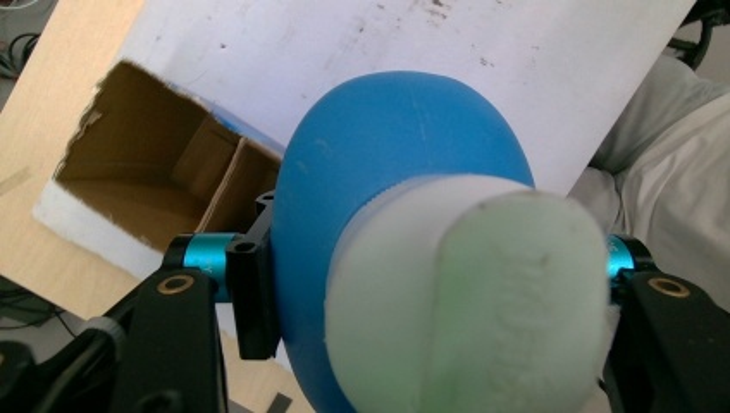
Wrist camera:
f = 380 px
How much larger is the depth of pixel 598,209 than that of pixel 649,43? -> 13.2 centimeters, approximately.
Measure the straight-line distance from pixel 18,298 to pixel 228,293. -> Best guess: 124.5 centimeters.
Estimate the real-world distance between pixel 649,43 and pixel 598,209. -> 22.7 centimeters or so.
Let me know how far beyond pixel 228,293 pixel 18,298 sits along the viewing direction. -> About 87.1 centimeters further away.
Which has the larger depth value, pixel 625,343 or pixel 522,92? -> My answer is pixel 522,92.
Estimate the distance between the camera and pixel 257,172. -> I'd estimate 33.7 centimeters.
I'd like to know the distance between pixel 522,92 and pixel 625,343. -> They're about 39.1 centimeters apart.
